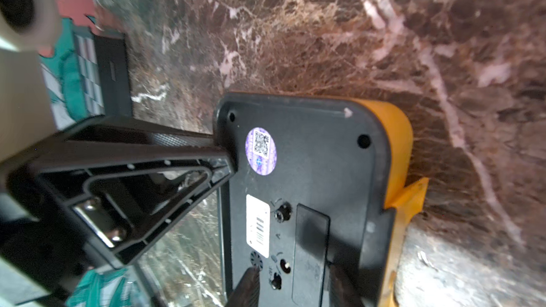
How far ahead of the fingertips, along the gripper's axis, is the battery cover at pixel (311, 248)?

0.3 inches

